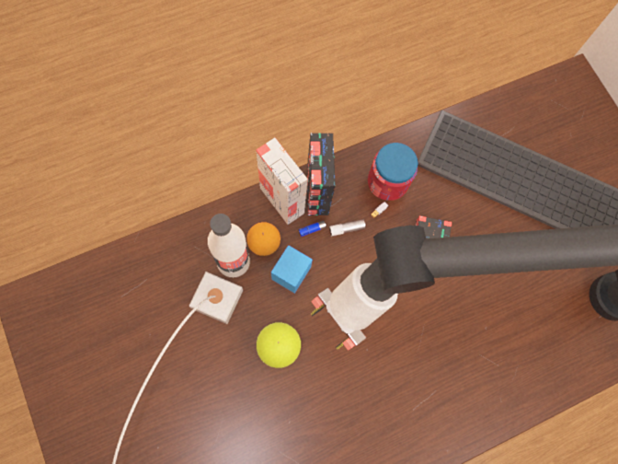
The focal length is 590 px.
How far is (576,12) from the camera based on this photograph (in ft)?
7.647

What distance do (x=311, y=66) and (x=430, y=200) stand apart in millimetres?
1236

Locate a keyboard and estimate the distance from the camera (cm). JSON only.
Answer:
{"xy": [523, 178], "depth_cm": 113.4}

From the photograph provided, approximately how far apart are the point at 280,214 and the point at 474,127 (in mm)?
427

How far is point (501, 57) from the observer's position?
7.399 ft

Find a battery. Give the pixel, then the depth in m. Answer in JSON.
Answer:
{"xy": [347, 227], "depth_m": 1.089}

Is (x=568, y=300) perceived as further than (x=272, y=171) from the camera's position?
Yes

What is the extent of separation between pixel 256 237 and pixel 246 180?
1.051 m

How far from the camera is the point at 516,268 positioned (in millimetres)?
714

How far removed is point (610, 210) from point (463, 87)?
3.932 ft

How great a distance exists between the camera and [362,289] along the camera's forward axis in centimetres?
78.6

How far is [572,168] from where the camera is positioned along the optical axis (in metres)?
1.147

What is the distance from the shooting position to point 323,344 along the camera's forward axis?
3.420 feet

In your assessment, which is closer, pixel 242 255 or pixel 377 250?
pixel 377 250

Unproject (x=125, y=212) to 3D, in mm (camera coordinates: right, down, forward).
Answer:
(-628, -67, 2013)

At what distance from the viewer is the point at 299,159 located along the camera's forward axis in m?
2.096

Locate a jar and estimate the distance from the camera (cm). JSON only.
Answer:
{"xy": [393, 171], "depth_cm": 103.8}

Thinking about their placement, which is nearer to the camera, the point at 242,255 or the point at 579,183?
the point at 242,255

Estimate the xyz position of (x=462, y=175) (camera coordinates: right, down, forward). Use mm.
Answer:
(296, -109, 1130)

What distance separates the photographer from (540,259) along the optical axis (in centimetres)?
70.4

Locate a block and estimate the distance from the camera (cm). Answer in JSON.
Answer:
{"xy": [291, 269], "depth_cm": 101.9}
